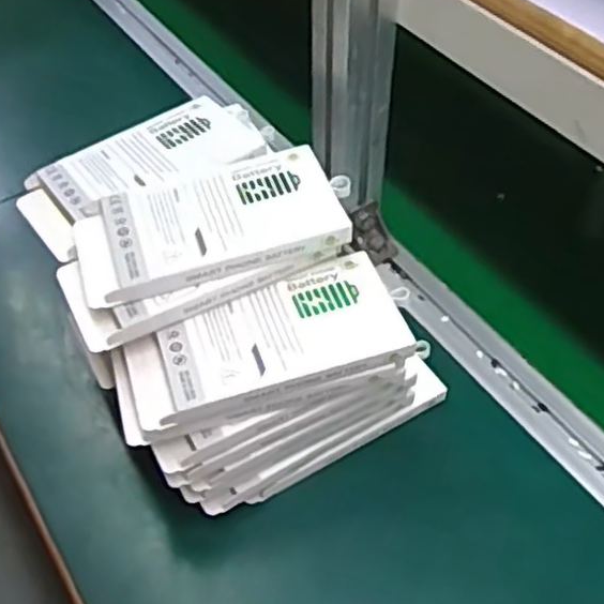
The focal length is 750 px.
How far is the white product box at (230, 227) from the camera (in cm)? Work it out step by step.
Edges: (79, 260), (337, 195)
True span ≈ 15.7 cm
Apparent span = sqrt((337 - 79)^2 + (260 - 195)^2) = 266 px
Distance = focal length * true span / apparent span = 750 * 15.7 / 266 = 44.3 cm
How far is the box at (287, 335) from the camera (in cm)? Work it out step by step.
Edges: (134, 397), (396, 305)
True span ≈ 15.6 cm
Apparent span = sqrt((396 - 134)^2 + (397 - 305)^2) = 278 px
Distance = focal length * true span / apparent span = 750 * 15.6 / 278 = 42.1 cm
